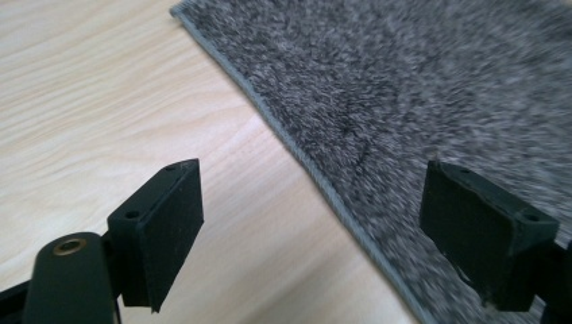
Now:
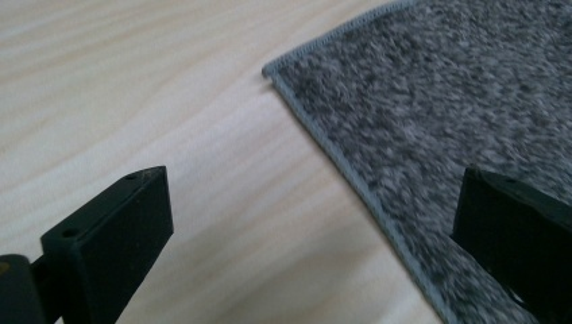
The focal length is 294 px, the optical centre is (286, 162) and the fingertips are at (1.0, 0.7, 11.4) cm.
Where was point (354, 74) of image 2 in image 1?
[242, 12]
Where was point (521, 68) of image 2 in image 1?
[377, 3]
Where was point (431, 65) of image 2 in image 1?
[303, 4]
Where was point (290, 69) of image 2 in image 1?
[191, 9]
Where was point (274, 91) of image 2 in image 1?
[181, 26]
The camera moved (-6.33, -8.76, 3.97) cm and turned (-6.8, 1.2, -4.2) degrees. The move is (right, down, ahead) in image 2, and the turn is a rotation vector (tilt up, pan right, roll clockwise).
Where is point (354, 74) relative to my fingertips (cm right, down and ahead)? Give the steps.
Same point in image 1: (242, 12)
Lens distortion: small
Corrected for the turn = (242, 12) rotated by (6.8, -1.2, 4.2) degrees = (246, -39)
Disparity in y = -39 − 74 = -113 px
Pixels from centre = -39 − 162 = -201 px
Depth = (focal length × move down − pixels from centre × move ahead) ÷ disparity = (294 × (-8.76) − (-201) × 3.97) ÷ (-113) = (-2575.44 − (-797.97)) ÷ (-113) = -1777.47 ÷ (-113) = 15.7 cm
Right of the camera = (x − centre x) × depth ÷ focal length = (354 − 286) × 15.7 ÷ 294 = 3.6 cm
Down from the camera = (y − centre y) × depth ÷ focal length = (74 − 162) × 15.7 ÷ 294 = -4.7 cm
Offset = (right, down, depth) − fingertips = (3.6, -4.7, 15.7) − (1.0, 0.7, 11.4) = (2.6, -5.4, 4.3) cm
Between the fingers? no
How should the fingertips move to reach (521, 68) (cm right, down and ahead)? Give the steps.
Same point in image 1: (377, 3)
Lens distortion: small
Corrected for the turn = (377, 3) rotated by (6.8, -1.2, 4.2) degrees = (390, -36)
Disparity in x = 390 − 521 = -131 px
Pixels from centre = 390 − 286 = 104 px
Depth = (focal length × move right − pixels from centre × move ahead) ÷ disparity = (294 × (-6.33) − 104 × 3.97) ÷ (-131) = (-1861.02 − 412.88) ÷ (-131) = -2273.9 ÷ (-131) = 17.4 cm
Right of the camera ≈ 14.1 cm
Down from the camera ≈ -5.6 cm
Offset = (right, down, depth) − fingertips = (14.1, -5.6, 17.4) − (1.0, 0.7, 11.4) = (13.1, -6.3, 6.0) cm
Between the fingers? no
